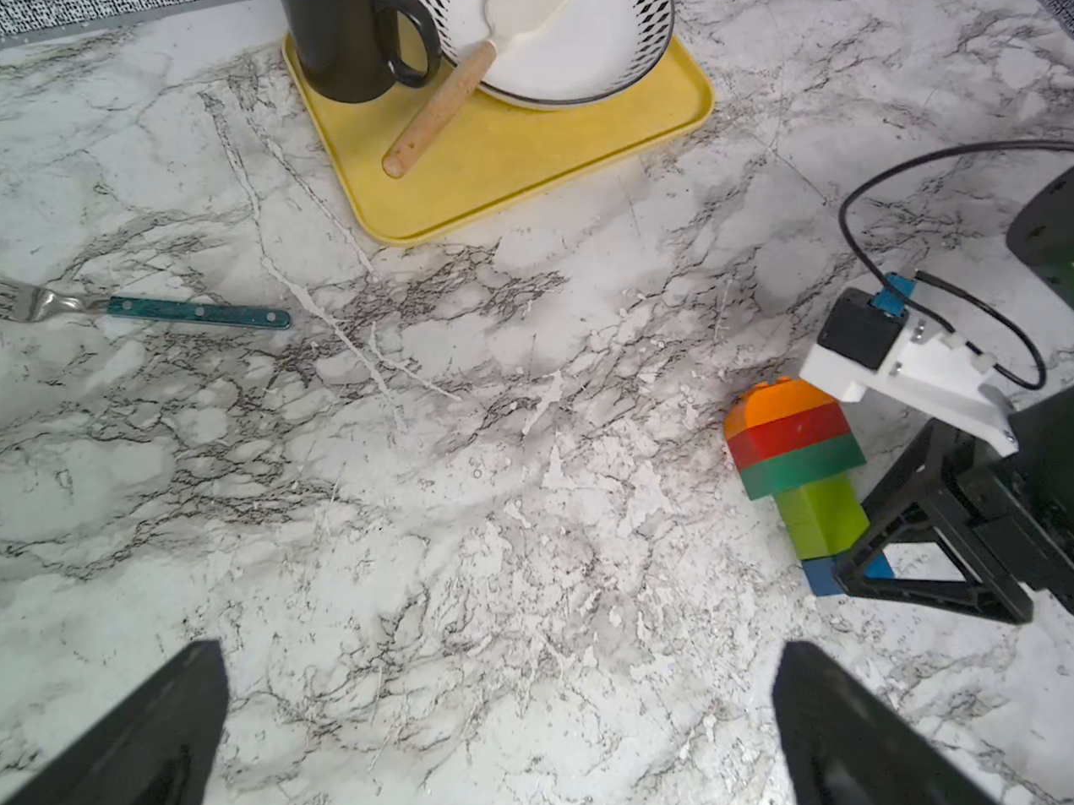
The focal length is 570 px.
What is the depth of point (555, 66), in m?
0.46
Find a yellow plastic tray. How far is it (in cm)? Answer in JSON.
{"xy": [502, 152], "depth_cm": 42.8}
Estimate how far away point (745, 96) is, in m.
0.47
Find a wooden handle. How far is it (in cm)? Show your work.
Pixel: (468, 74)
Edge pixels: (387, 173), (494, 44)
Size in pixels = √((494 − 387)² + (173 − 44)²) = 168 px
Real size ≈ 11.3 cm
Distance from the camera = focal length × real size / size in pixels = 570 × 11.3 / 168 = 38.3 cm
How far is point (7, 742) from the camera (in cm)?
28.5
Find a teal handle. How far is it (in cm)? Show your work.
Pixel: (254, 318)
Edge pixels: (108, 305), (290, 320)
Size in pixels = √((290 − 108)² + (320 − 305)²) = 183 px
Real size ≈ 11.5 cm
Distance from the camera = focal length × real size / size in pixels = 570 × 11.5 / 183 = 35.8 cm
